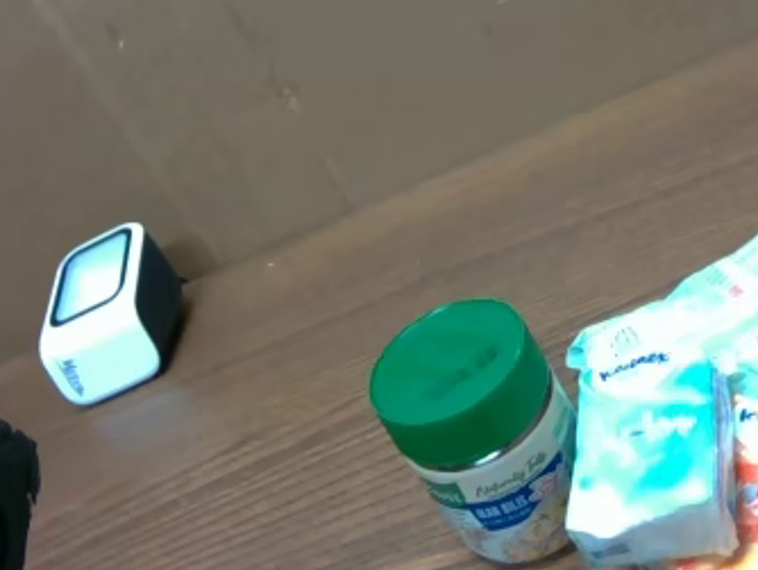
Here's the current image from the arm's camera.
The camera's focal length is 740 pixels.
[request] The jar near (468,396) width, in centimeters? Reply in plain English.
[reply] The true width of the jar near (468,396) is 6.1cm.
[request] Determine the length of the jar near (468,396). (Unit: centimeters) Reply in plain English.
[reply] Physically, the jar near (468,396) is about 10.1cm in length.
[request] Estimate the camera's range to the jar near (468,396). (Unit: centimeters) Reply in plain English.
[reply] From the lens, the jar near (468,396) is about 25.4cm away.
